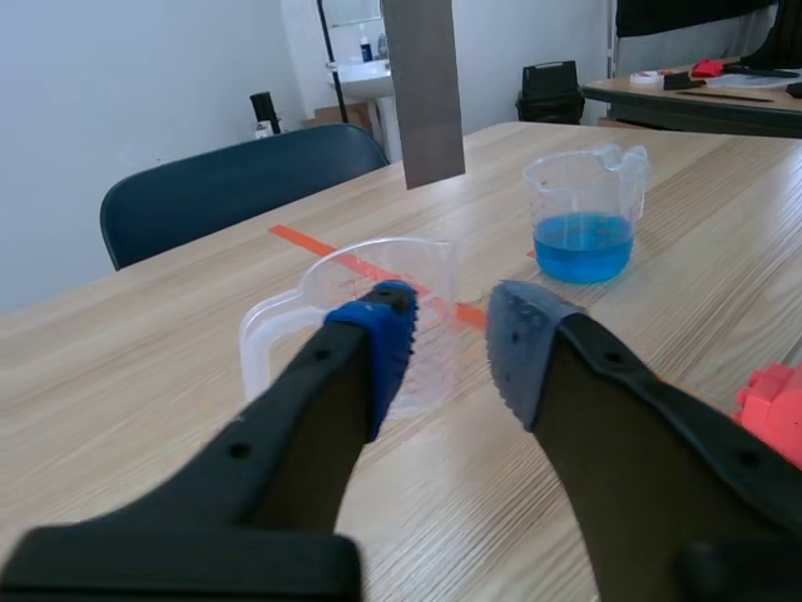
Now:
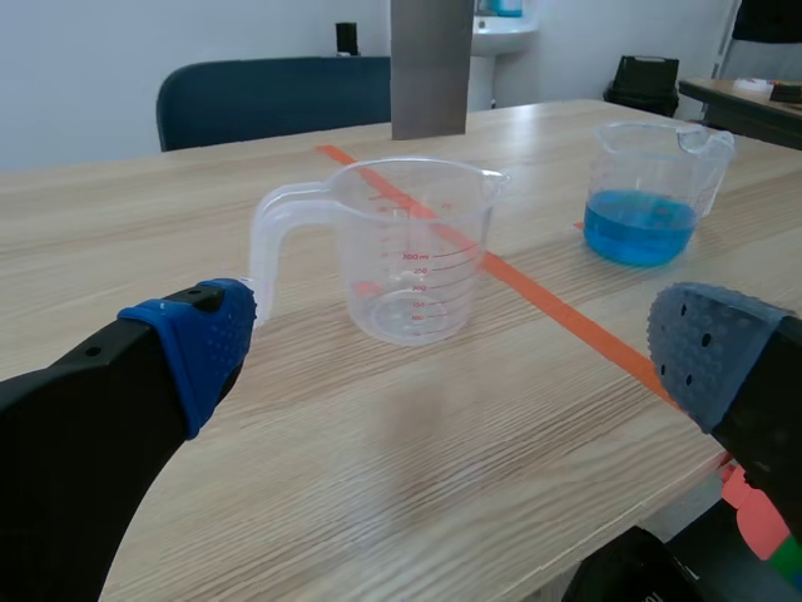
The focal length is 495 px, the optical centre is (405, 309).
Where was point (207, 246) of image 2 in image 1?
[190, 361]
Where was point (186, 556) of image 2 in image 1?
out of view
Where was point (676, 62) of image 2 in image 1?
[572, 63]
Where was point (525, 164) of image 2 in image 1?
[469, 203]
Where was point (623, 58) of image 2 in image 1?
[525, 69]
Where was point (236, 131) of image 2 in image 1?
[184, 232]
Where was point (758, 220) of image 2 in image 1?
[686, 209]
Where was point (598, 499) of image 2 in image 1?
hidden
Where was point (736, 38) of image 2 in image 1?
[620, 36]
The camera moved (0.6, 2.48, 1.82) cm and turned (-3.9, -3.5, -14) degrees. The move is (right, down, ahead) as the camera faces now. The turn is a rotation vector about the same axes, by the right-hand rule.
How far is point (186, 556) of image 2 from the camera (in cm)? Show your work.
Same point in image 1: out of view, so can't triangulate
Depth ≈ 18.3 cm
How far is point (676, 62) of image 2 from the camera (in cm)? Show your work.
Same point in image 1: (572, 63)
Lens distortion: small
Without the rotation = (572, 63) rotated by (3.9, 3.5, 14) degrees = (676, 68)
Shift in y = 68 − 62 = 6 px, too small to triangulate
Depth ≈ 233.9 cm
